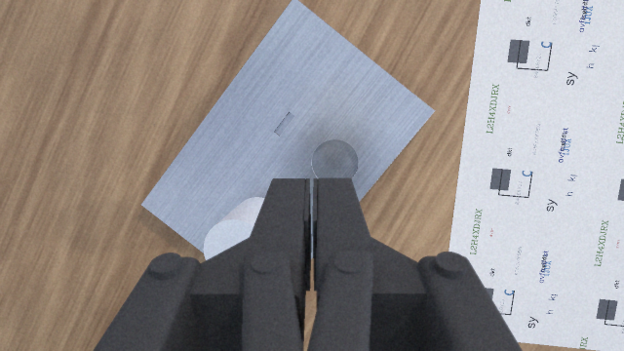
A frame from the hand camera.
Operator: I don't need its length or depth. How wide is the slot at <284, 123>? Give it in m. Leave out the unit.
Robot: 0.004
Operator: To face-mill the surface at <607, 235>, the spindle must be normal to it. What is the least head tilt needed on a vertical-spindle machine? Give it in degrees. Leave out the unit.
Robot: 0
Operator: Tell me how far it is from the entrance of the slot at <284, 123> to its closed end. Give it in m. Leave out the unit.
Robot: 0.004
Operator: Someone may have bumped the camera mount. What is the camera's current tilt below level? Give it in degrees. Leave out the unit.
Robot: 82
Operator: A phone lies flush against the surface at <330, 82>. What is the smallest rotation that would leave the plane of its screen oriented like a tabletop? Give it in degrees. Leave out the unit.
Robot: 0
